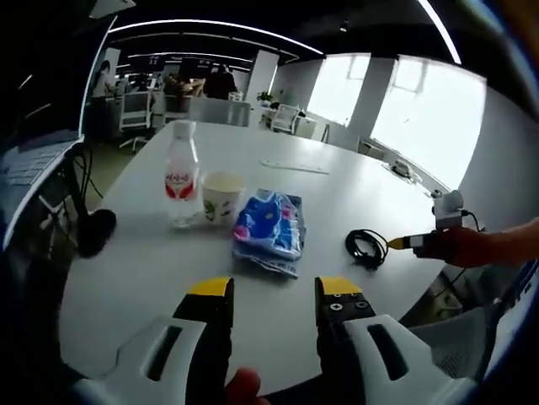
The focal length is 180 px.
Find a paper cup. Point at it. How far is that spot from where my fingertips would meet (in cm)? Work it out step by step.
Where the fingertips would meet: at (271, 269), depth: about 12.4 cm
Paper cup: at (221, 181), depth: about 29.8 cm
Forward = object depth - fingertip depth = 29.8 - 12.4 = 17.4 cm
Right of the fingertips: about -8.9 cm
Down from the fingertips: about -8.4 cm
Total distance = sqrt(forward^2 + right^2 + down^2) = sqrt(17.4^2 + (-8.9)^2 + (-8.4)^2) = 21.3 cm
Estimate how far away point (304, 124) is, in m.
3.457
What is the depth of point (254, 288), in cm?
22.3
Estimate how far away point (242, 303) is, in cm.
20.0
